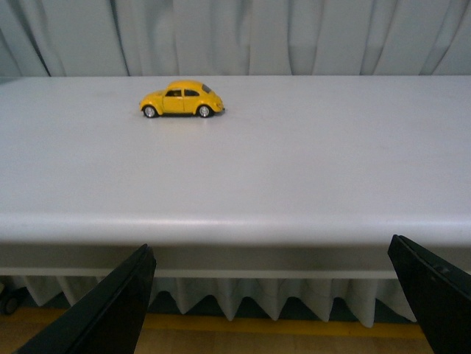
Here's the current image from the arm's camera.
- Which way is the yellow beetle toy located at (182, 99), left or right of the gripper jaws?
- left
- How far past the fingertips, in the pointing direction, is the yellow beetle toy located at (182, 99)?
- 34.4 centimeters
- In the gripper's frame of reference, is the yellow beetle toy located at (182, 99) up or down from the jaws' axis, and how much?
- 3.9 centimeters down
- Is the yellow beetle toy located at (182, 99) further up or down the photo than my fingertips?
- up
